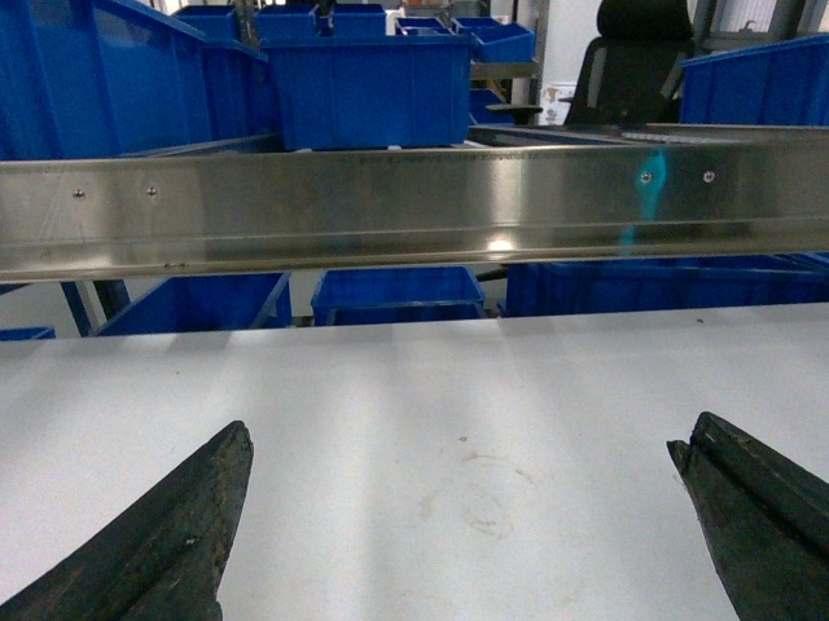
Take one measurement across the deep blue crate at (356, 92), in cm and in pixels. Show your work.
Physical span ≈ 30.8 cm
Endpoints: (277, 94), (467, 90)
Span in pixels = sqrt((467 - 277)^2 + (94 - 90)^2) = 190 px
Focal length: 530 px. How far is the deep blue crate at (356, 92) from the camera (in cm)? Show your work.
Distance from the camera = focal length * physical span / span in pixels = 530 * 30.8 / 190 = 85.9 cm
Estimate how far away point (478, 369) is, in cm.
47.1
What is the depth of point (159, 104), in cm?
63.6
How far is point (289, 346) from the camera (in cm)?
50.7
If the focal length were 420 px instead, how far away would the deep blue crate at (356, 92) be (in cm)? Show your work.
Distance from the camera = focal length * physical span / span in pixels = 420 * 30.8 / 190 = 68.1 cm
